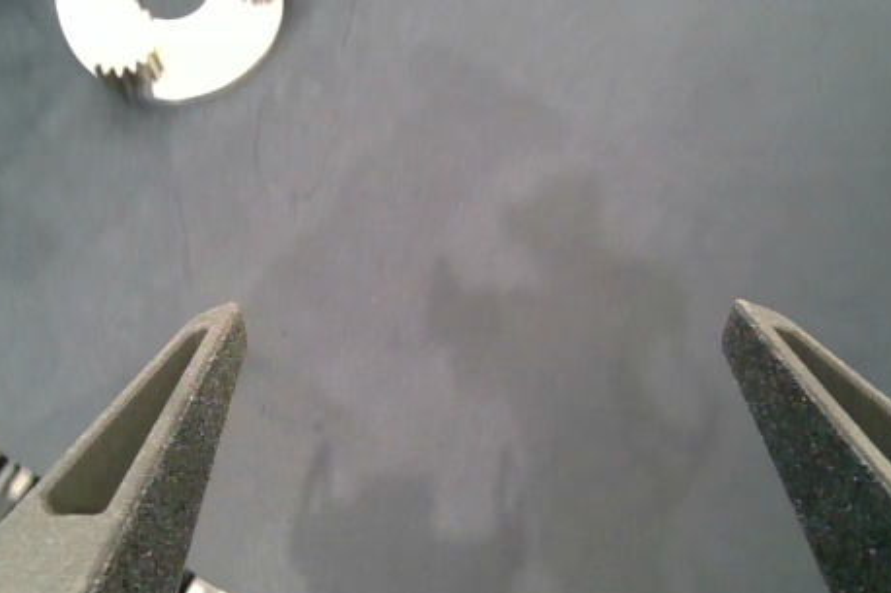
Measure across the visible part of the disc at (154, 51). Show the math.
Real size ≈ 11.7 cm
Edge pixels: (72, 51), (267, 51)
Apparent size = 267 - 72 = 195 px
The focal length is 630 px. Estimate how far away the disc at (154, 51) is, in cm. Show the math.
Distance from the camera = focal length · real size / apparent size = 630 · 11.7 / 195 = 37.8 cm
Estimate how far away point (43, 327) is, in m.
0.36
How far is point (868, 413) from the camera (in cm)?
9.4
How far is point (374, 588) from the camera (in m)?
0.35
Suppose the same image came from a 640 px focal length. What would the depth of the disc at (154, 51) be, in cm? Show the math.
Distance from the camera = focal length · real size / apparent size = 640 · 11.7 / 195 = 38.4 cm
